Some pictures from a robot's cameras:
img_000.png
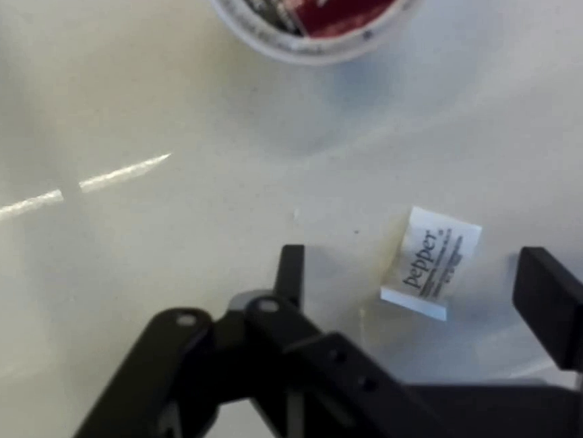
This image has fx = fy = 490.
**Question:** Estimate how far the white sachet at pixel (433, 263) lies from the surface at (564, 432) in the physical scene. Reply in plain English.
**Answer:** It's about 9.1 cm.

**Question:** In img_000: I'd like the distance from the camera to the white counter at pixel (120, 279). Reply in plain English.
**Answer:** Depth: 17.8 cm.

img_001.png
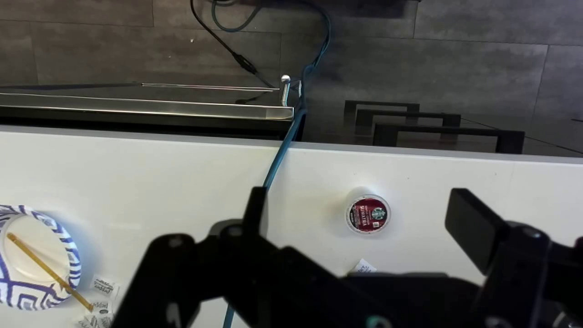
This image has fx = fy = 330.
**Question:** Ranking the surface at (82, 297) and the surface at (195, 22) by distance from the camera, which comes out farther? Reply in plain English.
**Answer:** The surface at (195, 22) is the farther one.

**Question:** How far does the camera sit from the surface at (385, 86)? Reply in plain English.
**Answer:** Roughly 128.7 cm.

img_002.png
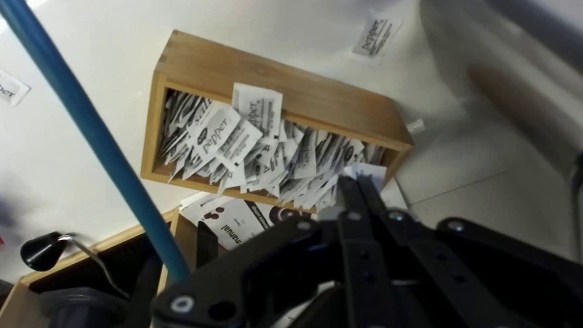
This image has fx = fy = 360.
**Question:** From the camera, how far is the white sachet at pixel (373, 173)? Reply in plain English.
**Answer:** It's roughly 16.9 cm from the lens.

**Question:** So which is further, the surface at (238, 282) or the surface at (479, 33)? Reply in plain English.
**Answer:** the surface at (479, 33)

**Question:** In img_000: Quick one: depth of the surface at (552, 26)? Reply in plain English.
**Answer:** It's about 14.2 cm away.

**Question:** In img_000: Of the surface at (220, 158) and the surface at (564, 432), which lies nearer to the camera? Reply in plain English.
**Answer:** The surface at (564, 432) is closer to the camera.

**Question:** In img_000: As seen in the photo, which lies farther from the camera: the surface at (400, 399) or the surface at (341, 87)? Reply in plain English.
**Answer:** Probably the surface at (341, 87).

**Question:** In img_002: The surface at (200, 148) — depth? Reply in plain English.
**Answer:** It's 22.6 cm away.

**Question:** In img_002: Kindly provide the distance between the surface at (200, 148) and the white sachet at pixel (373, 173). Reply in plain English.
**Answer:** Approximately 11.3 cm.

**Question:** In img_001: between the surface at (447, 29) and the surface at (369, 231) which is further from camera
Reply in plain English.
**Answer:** I think the surface at (447, 29).

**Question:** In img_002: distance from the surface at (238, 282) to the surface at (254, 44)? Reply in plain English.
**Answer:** My estimate is 20.6 cm.

